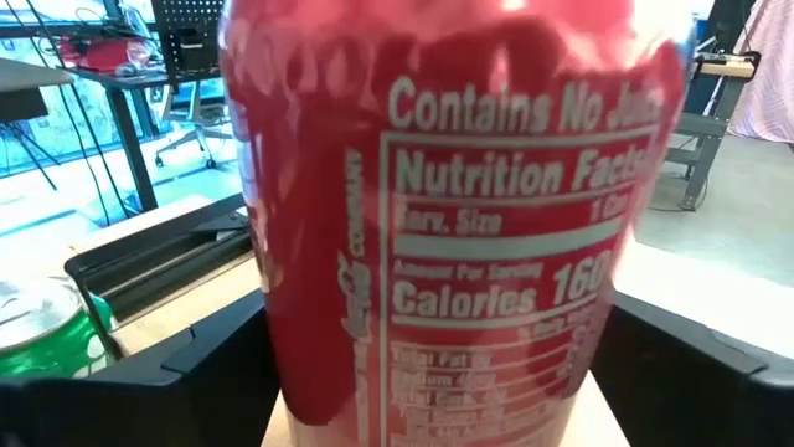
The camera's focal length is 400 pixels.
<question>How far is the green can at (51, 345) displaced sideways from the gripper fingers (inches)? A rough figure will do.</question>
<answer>Left: 7 in</answer>
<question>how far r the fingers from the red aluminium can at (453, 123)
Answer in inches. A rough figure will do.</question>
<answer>About 3 in</answer>
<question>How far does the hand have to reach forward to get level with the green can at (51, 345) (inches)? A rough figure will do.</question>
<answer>About 2 in</answer>
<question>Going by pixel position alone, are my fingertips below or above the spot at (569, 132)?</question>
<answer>Below</answer>
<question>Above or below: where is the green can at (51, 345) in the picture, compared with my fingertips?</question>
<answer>Below</answer>
